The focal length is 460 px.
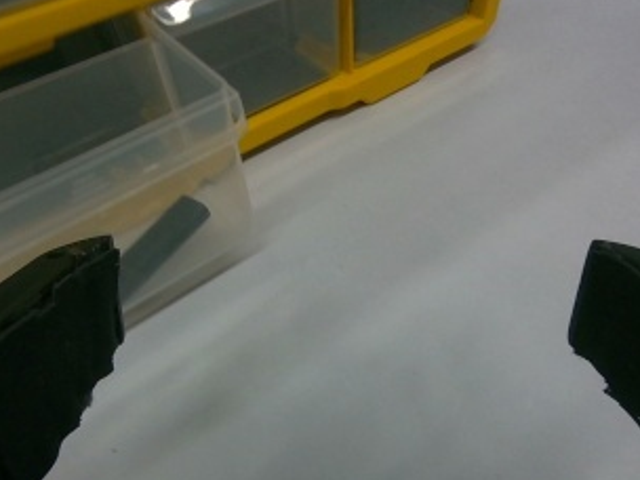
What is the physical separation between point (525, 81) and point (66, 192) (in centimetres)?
31.3

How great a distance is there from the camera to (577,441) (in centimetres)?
17.8

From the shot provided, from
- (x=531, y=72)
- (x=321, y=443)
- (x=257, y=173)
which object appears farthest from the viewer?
(x=531, y=72)

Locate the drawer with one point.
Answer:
(55,165)

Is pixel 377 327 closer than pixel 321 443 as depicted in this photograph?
No

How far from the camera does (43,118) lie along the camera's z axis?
202mm

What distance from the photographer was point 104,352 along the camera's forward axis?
7.9cm

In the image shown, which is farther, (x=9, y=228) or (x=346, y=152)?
(x=346, y=152)

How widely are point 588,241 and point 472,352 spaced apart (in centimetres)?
9.3

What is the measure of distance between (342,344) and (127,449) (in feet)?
0.32

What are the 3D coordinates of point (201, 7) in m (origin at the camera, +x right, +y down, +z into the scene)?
(-0.057, -0.111, 0.214)

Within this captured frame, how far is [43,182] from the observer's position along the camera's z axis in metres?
0.14

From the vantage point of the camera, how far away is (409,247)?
241 millimetres

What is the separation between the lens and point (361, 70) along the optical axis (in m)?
0.31

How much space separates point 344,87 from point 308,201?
87mm

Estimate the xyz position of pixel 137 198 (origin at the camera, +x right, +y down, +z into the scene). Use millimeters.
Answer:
(-69, -15, 169)

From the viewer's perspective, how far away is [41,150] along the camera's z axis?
21.1 cm

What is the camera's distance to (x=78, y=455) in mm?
180
